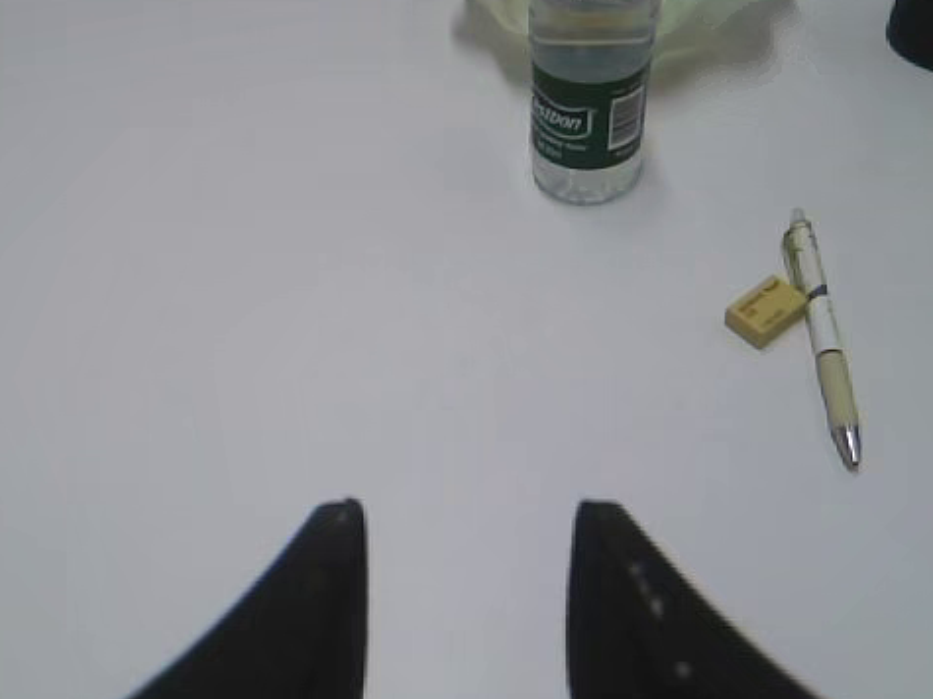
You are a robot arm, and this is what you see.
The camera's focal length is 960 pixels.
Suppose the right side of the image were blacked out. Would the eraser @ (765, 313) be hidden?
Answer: yes
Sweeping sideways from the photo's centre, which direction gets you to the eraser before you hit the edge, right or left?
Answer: right
